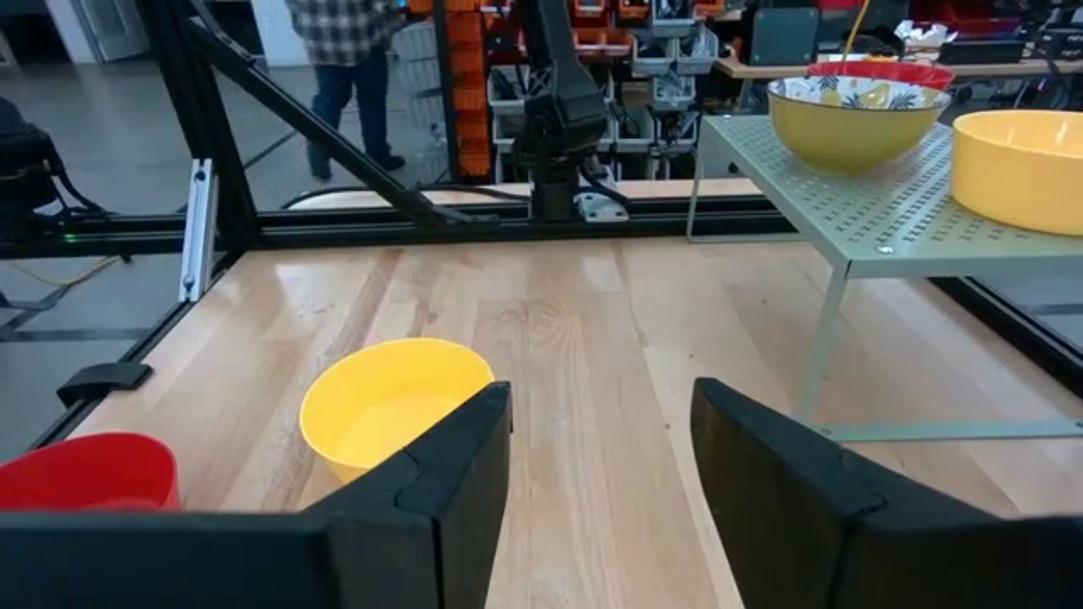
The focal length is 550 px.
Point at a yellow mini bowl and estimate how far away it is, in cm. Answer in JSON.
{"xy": [396, 386], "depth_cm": 39.5}
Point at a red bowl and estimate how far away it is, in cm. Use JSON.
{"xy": [107, 471], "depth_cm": 32.1}
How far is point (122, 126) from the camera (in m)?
3.815
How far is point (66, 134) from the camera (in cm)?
363.1
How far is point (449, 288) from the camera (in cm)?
54.3
